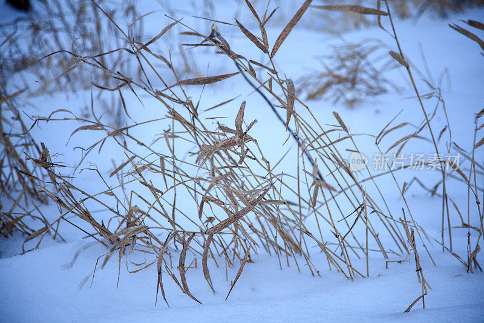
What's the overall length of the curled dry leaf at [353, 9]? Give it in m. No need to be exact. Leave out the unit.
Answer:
0.13
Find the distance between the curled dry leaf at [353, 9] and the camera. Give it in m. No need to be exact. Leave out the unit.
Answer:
0.67
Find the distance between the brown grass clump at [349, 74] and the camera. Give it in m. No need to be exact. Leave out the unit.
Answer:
1.66
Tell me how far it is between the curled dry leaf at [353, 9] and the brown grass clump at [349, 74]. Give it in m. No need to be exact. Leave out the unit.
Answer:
1.03
